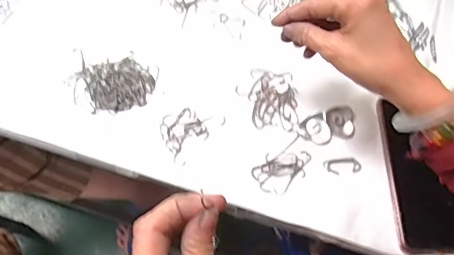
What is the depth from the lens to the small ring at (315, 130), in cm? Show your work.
Opposite edges: (299, 128), (330, 128)
True span across the view ≈ 3.3 cm
Span in pixels = 330 - 299 = 31 px
Focal length ≈ 440 px
Depth = focal length · true span / span in pixels = 440 · 3.3 / 31 = 46.8 cm
